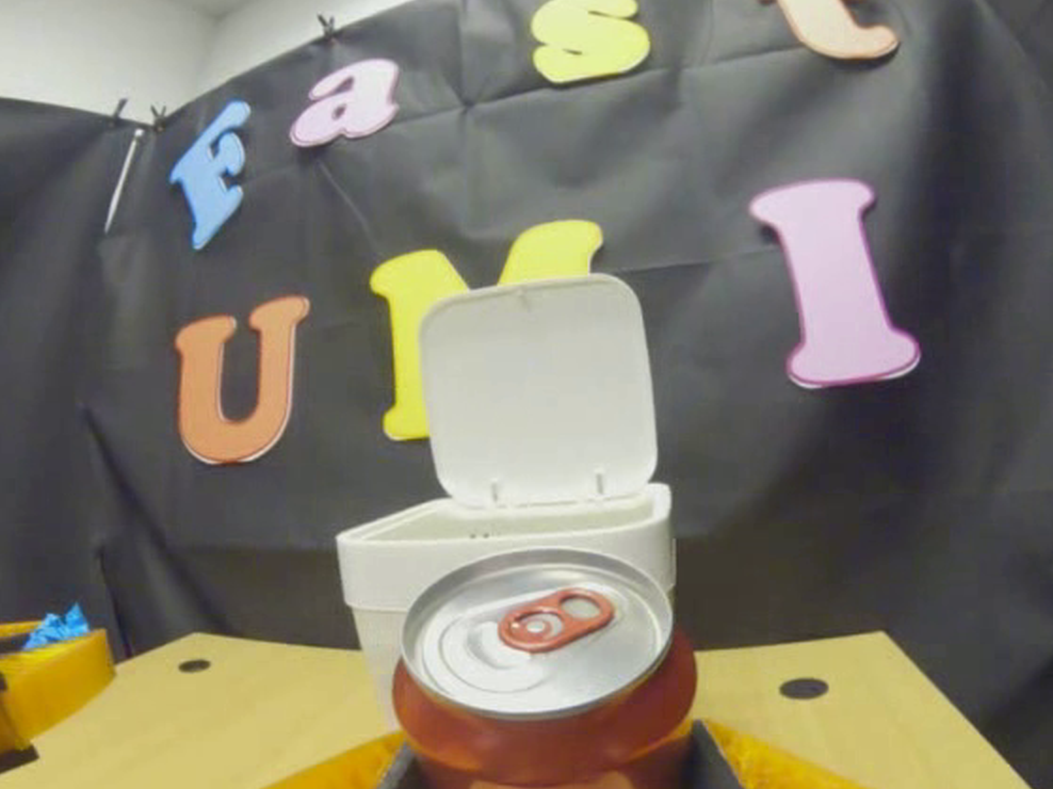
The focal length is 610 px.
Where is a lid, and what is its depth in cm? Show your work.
Location: (535, 347)
Edge pixels: (426, 405), (651, 380)
Span in pixels = sqrt((651 - 426)^2 + (405 - 380)^2) = 226 px
True span ≈ 18.4 cm
Distance from the camera = focal length * true span / span in pixels = 610 * 18.4 / 226 = 49.7 cm
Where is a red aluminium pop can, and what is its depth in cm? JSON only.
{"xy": [545, 680], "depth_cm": 10.3}
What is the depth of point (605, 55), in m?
0.708
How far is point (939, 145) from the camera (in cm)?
55.5
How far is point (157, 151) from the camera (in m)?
0.917
